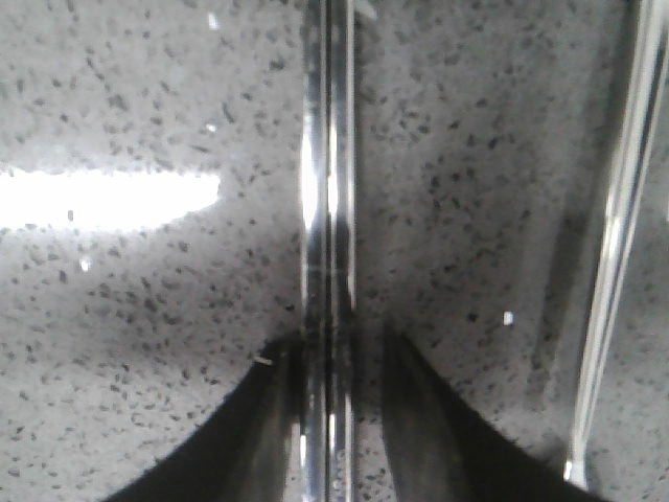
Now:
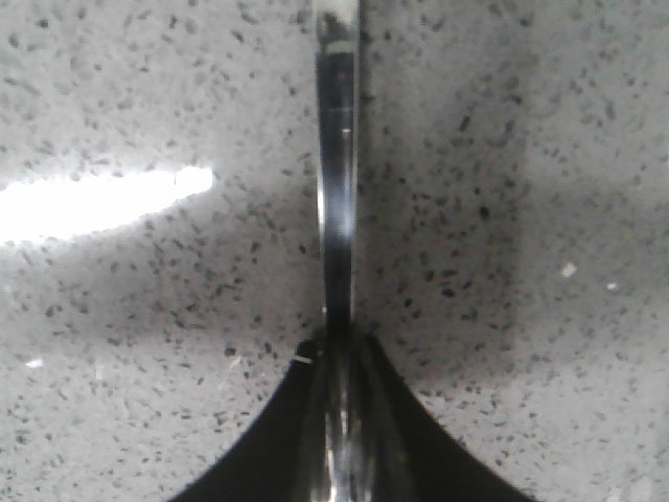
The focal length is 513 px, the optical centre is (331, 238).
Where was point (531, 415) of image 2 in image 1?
out of view
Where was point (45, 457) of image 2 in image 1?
hidden
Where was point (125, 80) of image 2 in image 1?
[459, 35]
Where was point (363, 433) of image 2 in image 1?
on the gripper
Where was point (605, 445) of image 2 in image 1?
out of view
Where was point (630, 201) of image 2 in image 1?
out of view
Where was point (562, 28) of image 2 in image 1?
out of view
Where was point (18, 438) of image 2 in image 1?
hidden
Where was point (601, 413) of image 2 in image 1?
out of view
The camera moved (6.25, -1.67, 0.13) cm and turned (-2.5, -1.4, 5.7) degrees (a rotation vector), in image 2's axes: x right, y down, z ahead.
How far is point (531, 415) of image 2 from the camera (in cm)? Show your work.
Match in image 1: out of view, so can't triangulate
Depth by eye ≈ 13.8 cm
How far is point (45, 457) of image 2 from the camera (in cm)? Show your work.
Match in image 1: hidden, so can't triangulate
Depth by eye ≈ 12.6 cm
